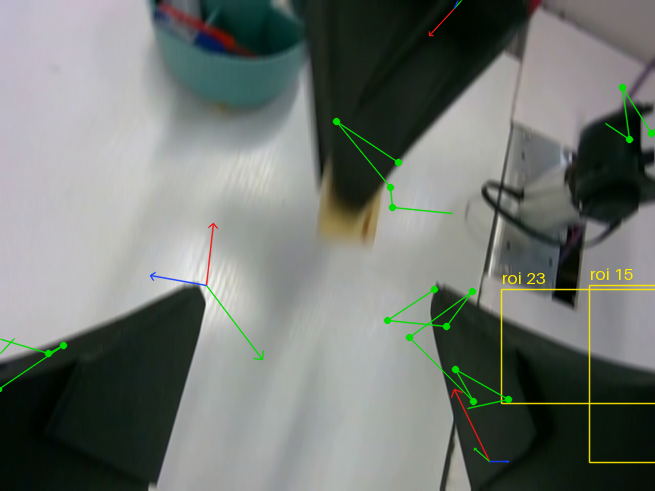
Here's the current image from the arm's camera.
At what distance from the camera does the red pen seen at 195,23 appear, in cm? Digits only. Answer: 30
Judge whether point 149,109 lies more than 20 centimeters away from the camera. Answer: yes
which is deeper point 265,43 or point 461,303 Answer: point 265,43
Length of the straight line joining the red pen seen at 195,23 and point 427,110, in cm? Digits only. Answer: 25
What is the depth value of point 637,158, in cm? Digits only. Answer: 33
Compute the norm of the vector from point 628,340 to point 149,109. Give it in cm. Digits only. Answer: 60
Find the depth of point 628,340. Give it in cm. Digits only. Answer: 49
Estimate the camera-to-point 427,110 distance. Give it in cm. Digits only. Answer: 12
